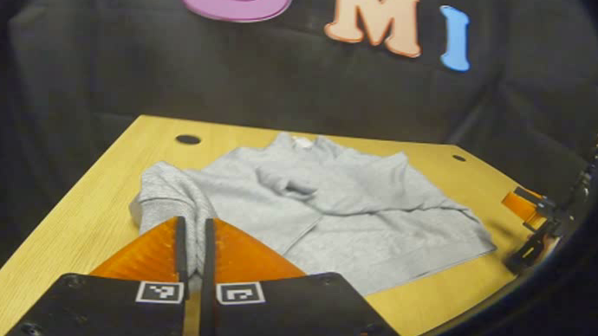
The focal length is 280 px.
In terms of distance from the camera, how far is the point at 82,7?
15.20 inches

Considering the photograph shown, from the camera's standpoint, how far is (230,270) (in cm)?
9.2

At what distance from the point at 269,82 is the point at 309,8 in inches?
9.72

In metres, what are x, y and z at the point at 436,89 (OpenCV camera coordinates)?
(0.475, -0.250, 0.810)

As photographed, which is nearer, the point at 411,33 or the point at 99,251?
the point at 99,251

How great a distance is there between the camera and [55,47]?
0.404 metres

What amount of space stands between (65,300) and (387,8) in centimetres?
88.8

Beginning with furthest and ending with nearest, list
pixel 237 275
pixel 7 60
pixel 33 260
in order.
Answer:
pixel 7 60 → pixel 33 260 → pixel 237 275

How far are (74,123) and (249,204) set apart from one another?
0.549 metres

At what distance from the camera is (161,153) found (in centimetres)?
46.7

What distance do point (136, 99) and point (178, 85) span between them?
0.116 metres

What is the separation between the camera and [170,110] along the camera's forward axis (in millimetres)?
620

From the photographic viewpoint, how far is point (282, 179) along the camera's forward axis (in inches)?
17.23

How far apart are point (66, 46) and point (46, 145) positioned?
0.326 metres

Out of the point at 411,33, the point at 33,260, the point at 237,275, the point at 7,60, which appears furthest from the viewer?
the point at 411,33

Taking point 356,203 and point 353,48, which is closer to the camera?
point 356,203

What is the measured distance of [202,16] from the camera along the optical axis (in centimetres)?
52.3

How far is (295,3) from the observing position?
57.4cm

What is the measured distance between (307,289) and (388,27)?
826 mm

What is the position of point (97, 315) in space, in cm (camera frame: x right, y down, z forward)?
(-4.4, 4.7, 4.8)

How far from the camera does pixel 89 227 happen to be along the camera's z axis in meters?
0.238

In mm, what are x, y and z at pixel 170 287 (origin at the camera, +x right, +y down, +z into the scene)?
(-33, 42, 69)

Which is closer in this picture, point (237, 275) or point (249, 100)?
point (237, 275)
